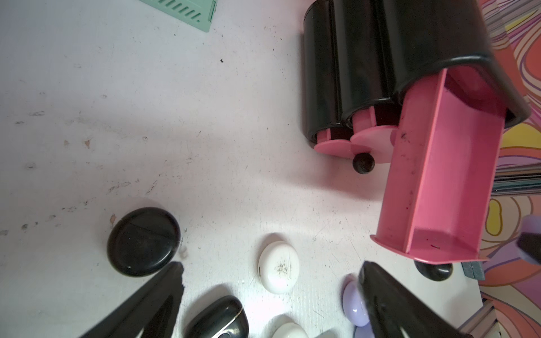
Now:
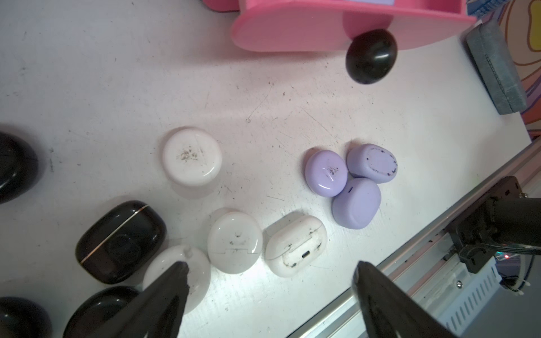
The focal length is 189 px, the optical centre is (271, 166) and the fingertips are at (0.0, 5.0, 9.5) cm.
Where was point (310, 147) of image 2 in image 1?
[348, 273]
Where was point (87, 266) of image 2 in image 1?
out of view
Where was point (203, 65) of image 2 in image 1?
[297, 186]
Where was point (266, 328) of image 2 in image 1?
out of view
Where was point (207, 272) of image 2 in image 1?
out of view
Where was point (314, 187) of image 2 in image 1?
[347, 311]
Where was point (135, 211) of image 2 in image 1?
[237, 311]
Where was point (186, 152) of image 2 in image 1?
[281, 265]
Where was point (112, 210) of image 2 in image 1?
[219, 302]
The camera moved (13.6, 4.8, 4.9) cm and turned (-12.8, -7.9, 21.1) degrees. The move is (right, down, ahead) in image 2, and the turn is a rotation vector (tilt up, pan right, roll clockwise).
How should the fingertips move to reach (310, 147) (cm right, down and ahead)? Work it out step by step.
In image 1: (348, 273)
Lens distortion: small
Corrected for the turn = (348, 273) rotated by (12.8, 7.9, -21.1) degrees = (399, 191)
Shift in x = 399 - 310 = 89 px
Pixels from centre = 399 - 271 = 128 px
Depth = (focal length · move right - pixels from centre · move ahead) / shift = (189 · 13.6 - 128 · 4.9) / 89 = (2570.4 - 627.2) / 89 = 1943.2 / 89 = 21.8 cm
Right of the camera ≈ 4.6 cm
Down from the camera ≈ -2.0 cm
Offset = (right, down, depth) - fingertips = (4.6, -2.0, 21.8) - (0.0, 5.0, 9.5) = (4.6, -7.0, 12.3) cm
Between the fingers? no
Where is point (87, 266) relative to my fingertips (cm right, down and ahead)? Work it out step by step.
In image 1: out of view, so can't triangulate
Depth ≈ 12.8 cm
Right of the camera ≈ -12.5 cm
Down from the camera ≈ 6.4 cm
Offset = (right, down, depth) - fingertips = (-12.5, 6.4, 12.8) - (0.0, 5.0, 9.5) = (-12.5, 1.4, 3.3) cm
Between the fingers? no
